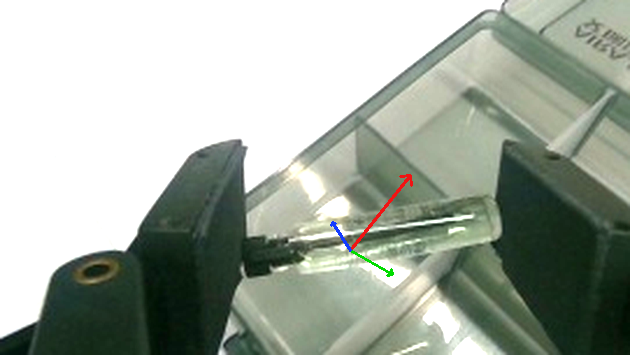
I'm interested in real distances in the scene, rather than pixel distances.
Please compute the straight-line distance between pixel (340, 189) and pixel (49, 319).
~5.3 inches

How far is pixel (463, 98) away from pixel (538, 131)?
~1.2 inches

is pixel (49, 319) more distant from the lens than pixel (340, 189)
nope

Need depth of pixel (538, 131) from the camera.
~7.5 inches

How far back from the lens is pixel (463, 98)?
~7.9 inches

